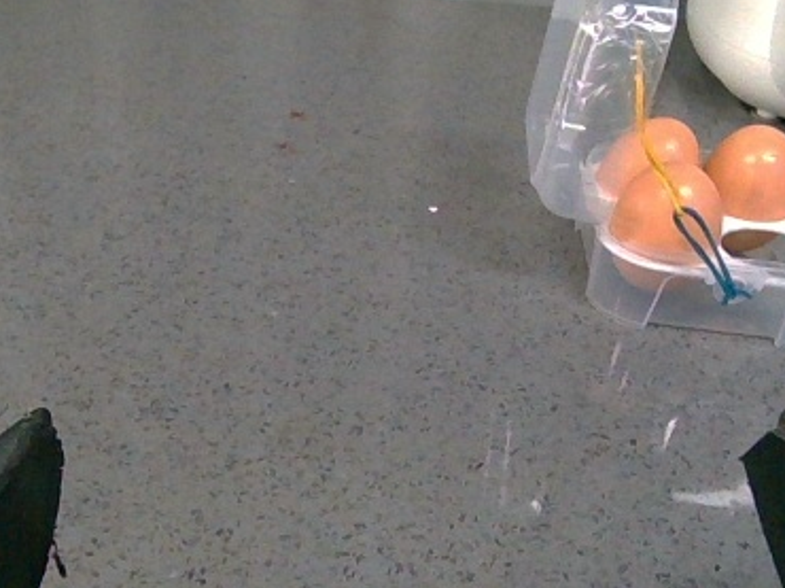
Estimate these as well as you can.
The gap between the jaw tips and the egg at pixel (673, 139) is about 0.298 m.
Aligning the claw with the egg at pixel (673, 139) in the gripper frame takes 0.137 m right and 0.063 m down.
